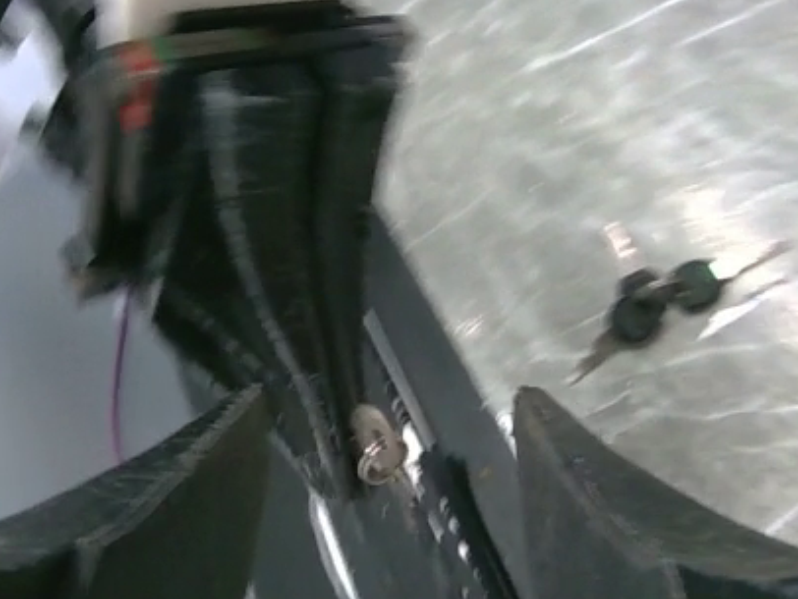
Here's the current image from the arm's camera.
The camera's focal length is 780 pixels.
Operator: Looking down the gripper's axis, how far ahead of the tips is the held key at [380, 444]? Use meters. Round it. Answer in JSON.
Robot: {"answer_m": 0.02}
